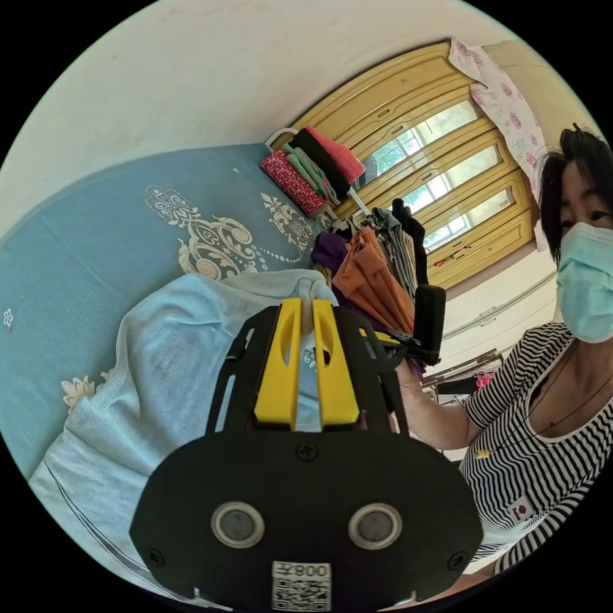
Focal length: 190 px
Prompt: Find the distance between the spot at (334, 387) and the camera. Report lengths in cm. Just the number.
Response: 7.1

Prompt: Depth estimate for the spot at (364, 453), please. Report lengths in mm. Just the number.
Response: 45

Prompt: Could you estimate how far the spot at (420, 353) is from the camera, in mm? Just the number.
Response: 232

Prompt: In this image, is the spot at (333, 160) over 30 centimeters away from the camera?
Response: Yes.

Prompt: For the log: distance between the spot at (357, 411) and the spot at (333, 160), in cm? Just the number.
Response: 87.8

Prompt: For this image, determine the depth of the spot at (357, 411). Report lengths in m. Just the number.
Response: 0.062

